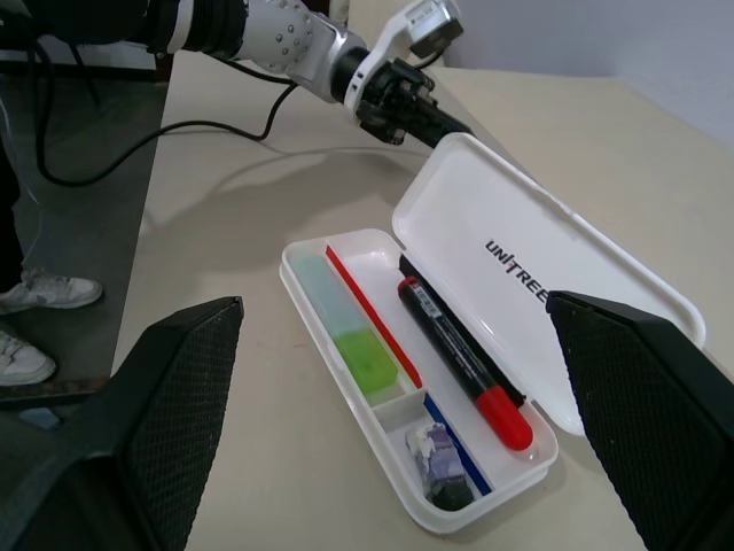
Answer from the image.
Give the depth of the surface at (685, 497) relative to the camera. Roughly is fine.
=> ~61 millimeters
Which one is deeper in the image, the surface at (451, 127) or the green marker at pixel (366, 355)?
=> the surface at (451, 127)
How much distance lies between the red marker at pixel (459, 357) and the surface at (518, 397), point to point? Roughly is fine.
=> ~39 millimeters
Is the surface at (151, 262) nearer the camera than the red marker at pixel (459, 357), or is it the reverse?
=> the red marker at pixel (459, 357)
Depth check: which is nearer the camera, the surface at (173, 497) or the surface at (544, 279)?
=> the surface at (173, 497)
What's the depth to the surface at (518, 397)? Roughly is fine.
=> ~245 millimeters
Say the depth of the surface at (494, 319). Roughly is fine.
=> ~273 millimeters
